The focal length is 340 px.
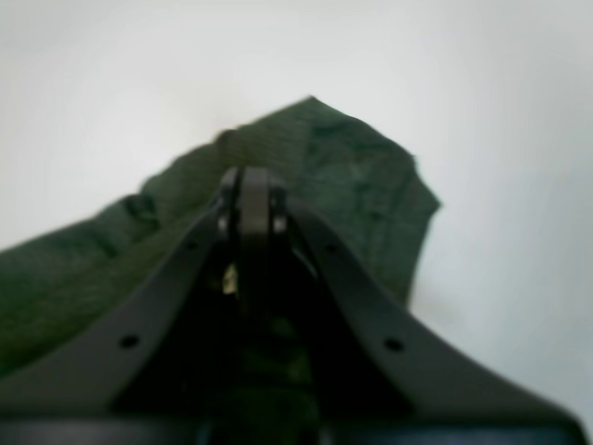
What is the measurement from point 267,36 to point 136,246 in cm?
11.3

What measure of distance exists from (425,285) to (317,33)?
0.13m

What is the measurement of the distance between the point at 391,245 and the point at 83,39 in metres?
0.17

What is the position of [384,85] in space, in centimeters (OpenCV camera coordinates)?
(4.1, -6.5, 16.6)

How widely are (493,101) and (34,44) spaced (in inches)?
8.61

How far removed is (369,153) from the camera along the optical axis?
15.2cm

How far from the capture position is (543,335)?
0.18 meters

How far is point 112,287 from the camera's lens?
0.13 meters

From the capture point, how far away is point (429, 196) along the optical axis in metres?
0.16

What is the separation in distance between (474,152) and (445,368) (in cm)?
14.4

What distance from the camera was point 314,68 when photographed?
161 millimetres

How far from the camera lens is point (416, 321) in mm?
66

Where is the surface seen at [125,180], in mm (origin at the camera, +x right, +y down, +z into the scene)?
(-79, -19, 148)

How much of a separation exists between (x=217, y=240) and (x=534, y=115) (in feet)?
0.57

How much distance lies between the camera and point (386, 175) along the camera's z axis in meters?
0.15

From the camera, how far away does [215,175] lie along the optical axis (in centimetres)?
14.2

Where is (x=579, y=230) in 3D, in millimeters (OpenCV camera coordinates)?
(137, 4, 180)

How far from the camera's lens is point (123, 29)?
14.9cm
